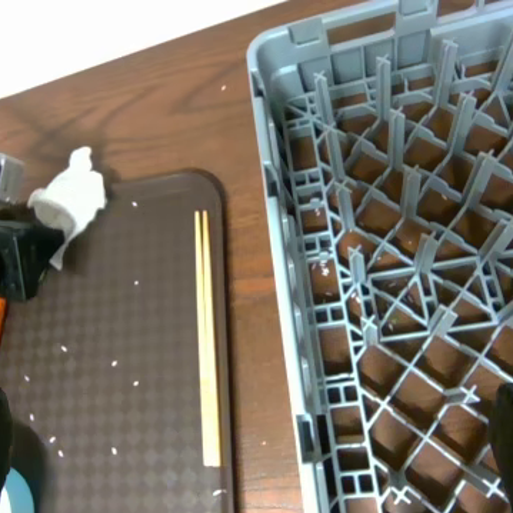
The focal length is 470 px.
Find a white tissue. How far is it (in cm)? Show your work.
Location: (66, 205)
Edges: (45, 189), (90, 221)
Apparent span = √((90 − 45)² + (221 − 189)²) = 55 px
Physical span ≈ 6.1 cm
Distance = focal length × physical span / apparent span = 470 × 6.1 / 55 = 52.1 cm
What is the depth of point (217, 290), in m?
0.444
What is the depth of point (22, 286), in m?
0.415
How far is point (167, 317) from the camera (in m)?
0.449
